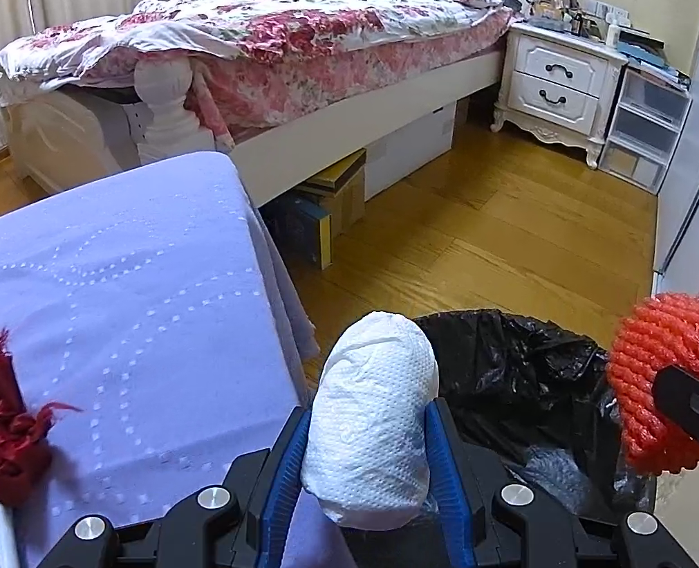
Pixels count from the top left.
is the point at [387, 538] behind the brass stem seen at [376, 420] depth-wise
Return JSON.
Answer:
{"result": null}
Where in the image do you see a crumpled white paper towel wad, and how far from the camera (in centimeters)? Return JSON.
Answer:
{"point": [373, 422], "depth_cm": 10.5}
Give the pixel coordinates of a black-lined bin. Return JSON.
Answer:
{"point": [508, 360]}
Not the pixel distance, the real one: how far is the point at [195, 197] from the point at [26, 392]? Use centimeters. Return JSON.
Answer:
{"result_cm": 16.2}
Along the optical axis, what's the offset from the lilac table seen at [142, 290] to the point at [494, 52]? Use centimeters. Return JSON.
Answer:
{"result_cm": 137.7}
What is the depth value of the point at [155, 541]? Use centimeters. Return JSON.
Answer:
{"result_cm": 6.5}
